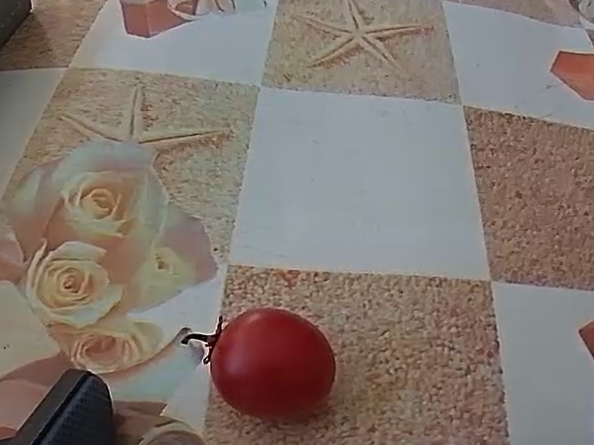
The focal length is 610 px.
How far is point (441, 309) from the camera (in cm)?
14.0
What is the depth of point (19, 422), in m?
0.106
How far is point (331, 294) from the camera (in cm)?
13.9
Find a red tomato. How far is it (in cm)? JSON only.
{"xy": [272, 363], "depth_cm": 10.7}
